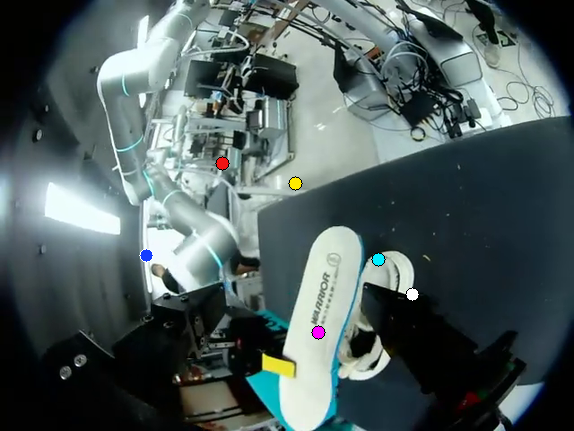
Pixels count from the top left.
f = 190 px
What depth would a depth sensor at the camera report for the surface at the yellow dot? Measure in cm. 180.7 centimetres
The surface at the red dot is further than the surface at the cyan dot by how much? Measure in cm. 286.6 centimetres
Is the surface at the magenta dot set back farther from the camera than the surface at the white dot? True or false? false
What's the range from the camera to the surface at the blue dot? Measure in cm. 381.4 centimetres
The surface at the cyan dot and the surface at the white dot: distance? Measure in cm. 8.8 centimetres
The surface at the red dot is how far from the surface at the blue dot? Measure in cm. 331.4 centimetres
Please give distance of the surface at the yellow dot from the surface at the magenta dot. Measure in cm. 171.9 centimetres
